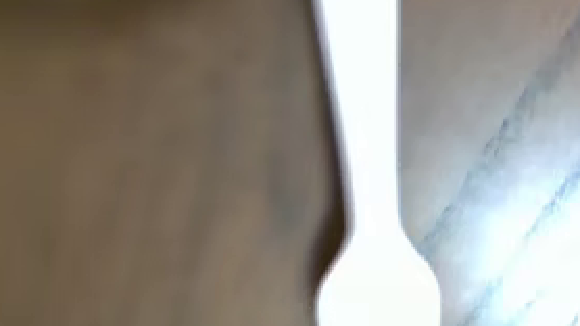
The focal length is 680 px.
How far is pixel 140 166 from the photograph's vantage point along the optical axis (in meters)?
0.19

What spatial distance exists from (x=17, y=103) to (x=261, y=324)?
0.311 feet

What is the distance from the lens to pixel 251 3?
172mm

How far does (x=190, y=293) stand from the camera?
0.20 meters

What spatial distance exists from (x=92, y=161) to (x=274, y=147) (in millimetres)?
51

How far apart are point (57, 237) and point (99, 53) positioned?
56 mm

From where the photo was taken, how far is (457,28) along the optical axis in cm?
17.5

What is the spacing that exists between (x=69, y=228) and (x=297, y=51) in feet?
0.27

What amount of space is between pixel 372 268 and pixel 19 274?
4.07 inches

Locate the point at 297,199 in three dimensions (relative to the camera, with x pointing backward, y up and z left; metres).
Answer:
(-0.190, -0.010, -0.002)

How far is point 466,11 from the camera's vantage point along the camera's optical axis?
174 mm

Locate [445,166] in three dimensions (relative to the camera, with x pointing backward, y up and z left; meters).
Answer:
(-0.187, -0.001, -0.041)

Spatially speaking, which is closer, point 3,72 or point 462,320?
point 3,72

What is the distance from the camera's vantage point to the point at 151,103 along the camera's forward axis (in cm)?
18.0

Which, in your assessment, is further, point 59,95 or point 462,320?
point 462,320

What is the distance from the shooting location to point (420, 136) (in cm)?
18.4

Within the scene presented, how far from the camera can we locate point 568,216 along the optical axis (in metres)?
0.19

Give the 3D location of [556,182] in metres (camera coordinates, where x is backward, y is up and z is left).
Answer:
(-0.189, -0.005, -0.071)

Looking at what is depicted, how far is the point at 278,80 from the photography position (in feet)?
0.59
